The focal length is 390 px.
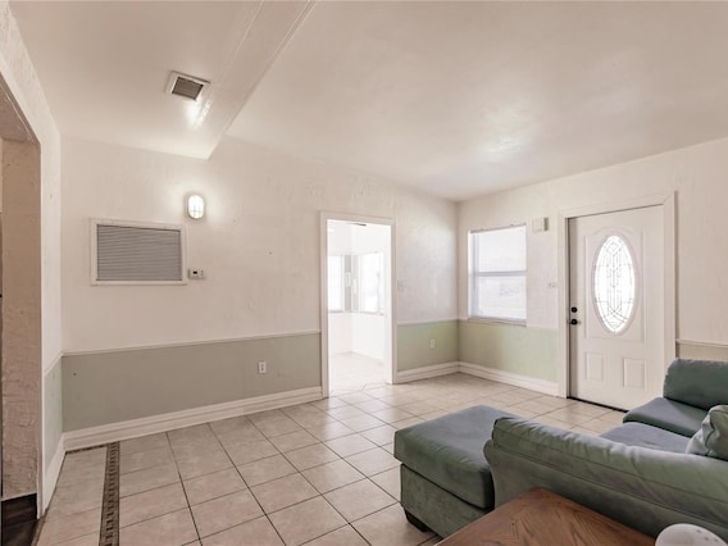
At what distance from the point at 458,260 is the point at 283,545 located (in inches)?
169

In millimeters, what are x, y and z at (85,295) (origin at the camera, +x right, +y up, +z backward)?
(-2258, -182, -3248)

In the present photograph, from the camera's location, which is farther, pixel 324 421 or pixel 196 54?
pixel 324 421

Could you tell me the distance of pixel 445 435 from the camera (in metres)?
2.10

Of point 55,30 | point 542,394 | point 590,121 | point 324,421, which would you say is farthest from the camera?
point 542,394

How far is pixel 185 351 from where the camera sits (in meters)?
3.65

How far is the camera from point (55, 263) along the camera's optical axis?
2927 mm

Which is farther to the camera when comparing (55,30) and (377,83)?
(377,83)

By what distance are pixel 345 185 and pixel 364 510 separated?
10.9 ft

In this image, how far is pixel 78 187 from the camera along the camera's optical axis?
10.6 ft

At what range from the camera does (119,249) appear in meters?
3.37

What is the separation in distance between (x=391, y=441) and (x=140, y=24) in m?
3.18

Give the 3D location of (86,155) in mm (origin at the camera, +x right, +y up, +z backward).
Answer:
(-2267, 961, -3275)

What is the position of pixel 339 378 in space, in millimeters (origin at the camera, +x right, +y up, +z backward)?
(-331, -1438, -5319)

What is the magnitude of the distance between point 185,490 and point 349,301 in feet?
16.2

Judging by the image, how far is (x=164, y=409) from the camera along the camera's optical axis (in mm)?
3544

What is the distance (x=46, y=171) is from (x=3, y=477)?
1.85 meters

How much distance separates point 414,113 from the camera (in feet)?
9.97

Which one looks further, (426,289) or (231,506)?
(426,289)

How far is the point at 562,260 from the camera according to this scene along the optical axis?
4.24 metres

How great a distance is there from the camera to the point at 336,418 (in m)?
3.76

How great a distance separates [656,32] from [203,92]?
103 inches

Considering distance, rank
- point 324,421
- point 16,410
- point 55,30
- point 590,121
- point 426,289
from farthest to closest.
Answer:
point 426,289 > point 324,421 > point 590,121 > point 16,410 > point 55,30
